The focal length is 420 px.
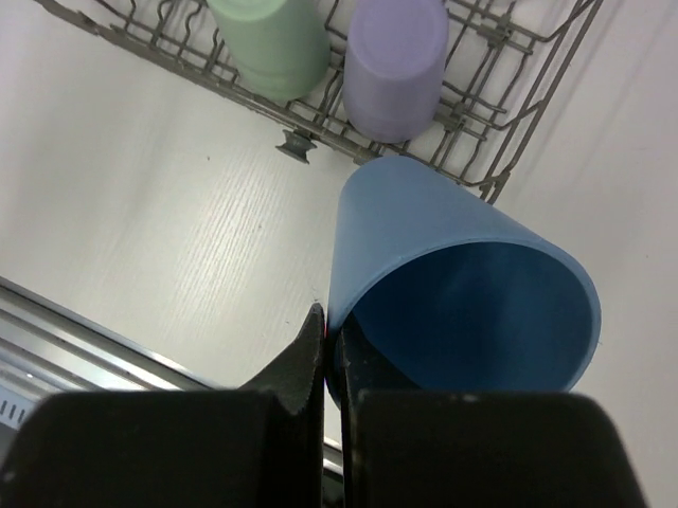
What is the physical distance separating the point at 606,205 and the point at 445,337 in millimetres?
295

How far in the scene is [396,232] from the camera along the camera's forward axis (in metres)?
0.122

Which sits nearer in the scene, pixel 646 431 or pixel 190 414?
pixel 190 414

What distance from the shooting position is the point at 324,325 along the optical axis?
0.400ft

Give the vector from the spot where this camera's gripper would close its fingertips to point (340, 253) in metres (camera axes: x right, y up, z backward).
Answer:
(0.003, 0.021, -0.001)

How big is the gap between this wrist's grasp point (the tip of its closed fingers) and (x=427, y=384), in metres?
0.049

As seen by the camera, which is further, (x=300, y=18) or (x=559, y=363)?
(x=300, y=18)

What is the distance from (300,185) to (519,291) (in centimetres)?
27.4

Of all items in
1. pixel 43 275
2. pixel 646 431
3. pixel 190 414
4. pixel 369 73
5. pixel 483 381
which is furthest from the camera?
pixel 43 275

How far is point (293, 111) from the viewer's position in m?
0.390

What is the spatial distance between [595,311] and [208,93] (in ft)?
1.255

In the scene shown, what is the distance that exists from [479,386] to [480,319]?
0.030 metres

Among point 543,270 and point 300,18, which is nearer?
point 543,270

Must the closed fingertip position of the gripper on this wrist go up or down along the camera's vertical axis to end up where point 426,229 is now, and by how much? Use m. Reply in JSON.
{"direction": "up", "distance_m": 0.028}

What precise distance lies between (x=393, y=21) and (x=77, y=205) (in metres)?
0.356

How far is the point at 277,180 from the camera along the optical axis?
399 millimetres

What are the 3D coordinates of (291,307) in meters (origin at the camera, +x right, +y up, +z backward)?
(-0.045, -0.052, -0.410)

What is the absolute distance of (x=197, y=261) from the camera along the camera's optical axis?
414 mm

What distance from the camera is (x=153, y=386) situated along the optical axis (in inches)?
16.99

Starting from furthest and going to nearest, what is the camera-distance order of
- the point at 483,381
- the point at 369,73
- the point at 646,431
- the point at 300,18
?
1. the point at 646,431
2. the point at 300,18
3. the point at 369,73
4. the point at 483,381

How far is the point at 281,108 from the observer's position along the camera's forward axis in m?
0.380

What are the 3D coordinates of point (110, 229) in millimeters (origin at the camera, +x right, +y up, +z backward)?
(-230, 26, -418)

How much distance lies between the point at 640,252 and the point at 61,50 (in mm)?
588

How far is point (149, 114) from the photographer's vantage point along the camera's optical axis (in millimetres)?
403

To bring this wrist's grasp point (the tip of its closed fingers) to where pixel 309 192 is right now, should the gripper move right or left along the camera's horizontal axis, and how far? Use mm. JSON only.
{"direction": "left", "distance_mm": 24}

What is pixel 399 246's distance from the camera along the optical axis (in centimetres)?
11.2

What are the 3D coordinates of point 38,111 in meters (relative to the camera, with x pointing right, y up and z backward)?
(-0.301, 0.145, -0.412)
